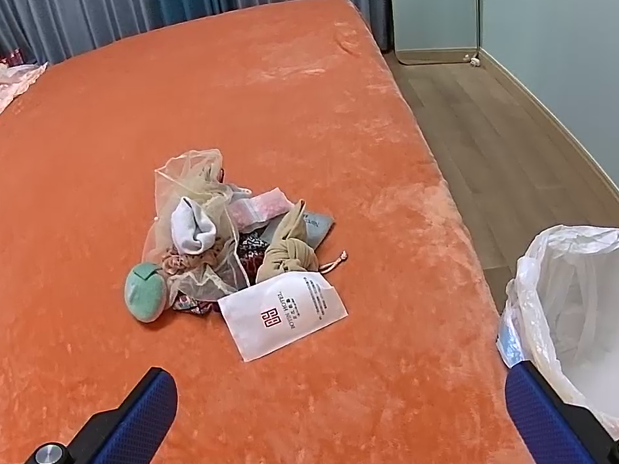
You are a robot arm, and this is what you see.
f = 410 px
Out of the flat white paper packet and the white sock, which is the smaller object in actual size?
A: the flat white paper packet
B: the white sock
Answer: B: the white sock
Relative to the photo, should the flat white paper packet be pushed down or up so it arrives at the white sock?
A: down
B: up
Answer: B: up
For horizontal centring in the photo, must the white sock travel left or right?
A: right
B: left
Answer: A: right
